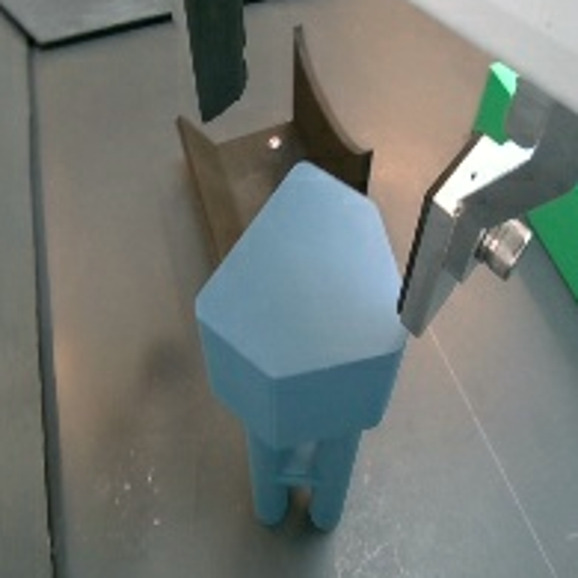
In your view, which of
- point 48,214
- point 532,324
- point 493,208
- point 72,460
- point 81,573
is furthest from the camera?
point 48,214

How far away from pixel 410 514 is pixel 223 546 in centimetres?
10.5

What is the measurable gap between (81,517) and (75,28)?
1.217ft

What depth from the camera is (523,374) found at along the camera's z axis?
30.3cm

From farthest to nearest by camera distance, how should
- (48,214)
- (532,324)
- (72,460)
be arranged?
(48,214)
(532,324)
(72,460)

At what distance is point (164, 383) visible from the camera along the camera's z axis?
296mm

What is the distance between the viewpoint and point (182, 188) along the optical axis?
374 millimetres

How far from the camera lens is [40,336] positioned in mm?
310

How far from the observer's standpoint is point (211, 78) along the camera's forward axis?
0.151 meters

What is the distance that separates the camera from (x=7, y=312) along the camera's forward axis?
290 millimetres

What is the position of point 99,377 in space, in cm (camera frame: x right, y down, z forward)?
(-12.2, 4.3, 29.7)

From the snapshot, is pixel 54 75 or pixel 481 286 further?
pixel 54 75

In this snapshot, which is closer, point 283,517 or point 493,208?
point 493,208

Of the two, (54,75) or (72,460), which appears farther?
(54,75)

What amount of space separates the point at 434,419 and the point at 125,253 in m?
0.233

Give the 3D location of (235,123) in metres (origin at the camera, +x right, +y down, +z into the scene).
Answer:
(-0.048, -0.112, 0.414)

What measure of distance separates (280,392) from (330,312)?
0.077ft

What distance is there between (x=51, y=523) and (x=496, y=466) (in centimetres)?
25.6

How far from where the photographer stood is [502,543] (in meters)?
0.255

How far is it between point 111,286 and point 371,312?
0.243 m

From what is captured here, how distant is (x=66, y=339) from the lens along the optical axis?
1.015ft

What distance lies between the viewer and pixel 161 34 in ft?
1.564

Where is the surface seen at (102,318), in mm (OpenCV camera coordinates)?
(-128, 15, 317)
